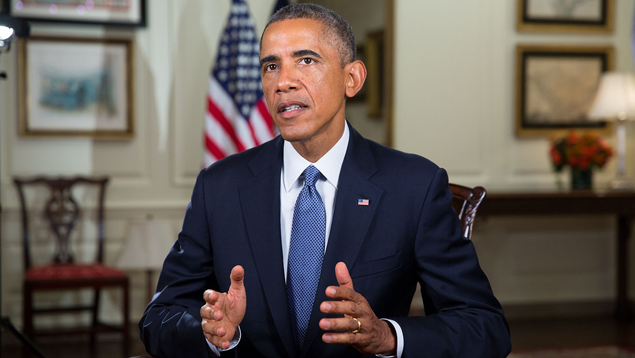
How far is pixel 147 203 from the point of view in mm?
4469

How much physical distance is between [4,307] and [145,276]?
0.91 m

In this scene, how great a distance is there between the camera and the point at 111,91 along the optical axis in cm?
440

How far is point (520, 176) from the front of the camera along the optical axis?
4977 millimetres

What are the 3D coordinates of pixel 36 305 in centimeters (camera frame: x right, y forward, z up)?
(-187, 432, -84)

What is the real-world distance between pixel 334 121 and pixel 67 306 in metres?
3.36

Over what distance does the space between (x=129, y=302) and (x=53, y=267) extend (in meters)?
0.52

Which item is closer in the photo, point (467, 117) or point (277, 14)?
point (277, 14)

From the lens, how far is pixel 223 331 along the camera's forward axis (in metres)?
1.21

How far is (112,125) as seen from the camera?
14.5 ft

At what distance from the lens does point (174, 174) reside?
4500 millimetres

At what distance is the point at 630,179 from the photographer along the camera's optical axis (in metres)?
5.07

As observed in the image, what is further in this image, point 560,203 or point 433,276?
point 560,203

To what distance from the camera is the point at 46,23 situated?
13.9ft

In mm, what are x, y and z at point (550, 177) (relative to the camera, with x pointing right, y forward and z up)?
(1798, 5016, 13)

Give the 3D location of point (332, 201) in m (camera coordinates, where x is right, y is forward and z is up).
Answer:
(0.04, 1.56, -0.05)

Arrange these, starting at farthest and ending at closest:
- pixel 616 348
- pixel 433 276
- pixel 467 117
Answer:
pixel 467 117
pixel 616 348
pixel 433 276

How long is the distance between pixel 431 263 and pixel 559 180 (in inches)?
142

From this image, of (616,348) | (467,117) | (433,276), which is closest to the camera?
(433,276)

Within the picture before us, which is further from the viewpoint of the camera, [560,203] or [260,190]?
[560,203]

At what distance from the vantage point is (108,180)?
4215 mm

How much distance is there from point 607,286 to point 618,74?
5.59ft

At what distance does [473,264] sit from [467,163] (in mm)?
3500
